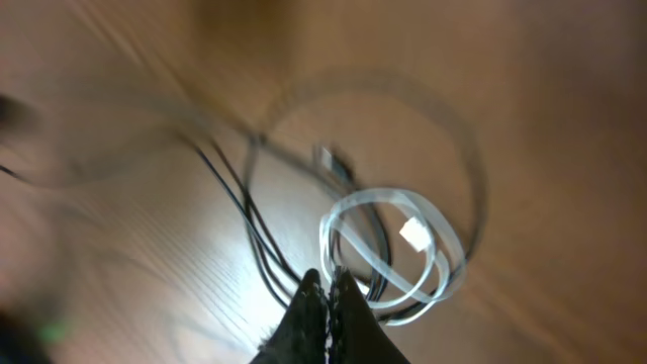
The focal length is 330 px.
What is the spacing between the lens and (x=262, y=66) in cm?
35.0

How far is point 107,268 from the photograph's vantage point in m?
0.398

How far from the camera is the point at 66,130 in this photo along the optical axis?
0.414 m

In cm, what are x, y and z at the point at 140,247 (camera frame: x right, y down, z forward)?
(-21.4, 7.9, 38.7)

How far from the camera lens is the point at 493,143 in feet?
0.970

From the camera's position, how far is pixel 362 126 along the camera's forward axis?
0.324 metres

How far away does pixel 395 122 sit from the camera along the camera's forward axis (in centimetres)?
31.6

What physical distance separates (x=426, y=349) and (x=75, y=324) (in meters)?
0.423

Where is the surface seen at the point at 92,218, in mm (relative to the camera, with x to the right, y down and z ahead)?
(-283, 48, 404)

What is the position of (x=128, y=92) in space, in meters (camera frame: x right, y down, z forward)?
(-0.230, -0.106, 0.391)

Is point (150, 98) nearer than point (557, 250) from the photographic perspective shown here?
No

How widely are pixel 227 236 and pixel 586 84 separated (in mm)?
368

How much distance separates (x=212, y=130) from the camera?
36.4cm

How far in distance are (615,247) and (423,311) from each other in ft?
0.556

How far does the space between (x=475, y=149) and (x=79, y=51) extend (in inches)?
18.84

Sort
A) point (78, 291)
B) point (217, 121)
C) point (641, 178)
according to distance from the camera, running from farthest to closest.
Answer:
point (78, 291), point (217, 121), point (641, 178)

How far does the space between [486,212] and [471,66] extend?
0.135 m

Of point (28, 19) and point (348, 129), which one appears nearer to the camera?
point (348, 129)

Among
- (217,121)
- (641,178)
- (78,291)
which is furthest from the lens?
(78,291)

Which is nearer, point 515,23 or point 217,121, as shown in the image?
point 515,23

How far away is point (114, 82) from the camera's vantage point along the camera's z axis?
0.396m

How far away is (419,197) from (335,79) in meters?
0.143

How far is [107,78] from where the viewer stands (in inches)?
15.70
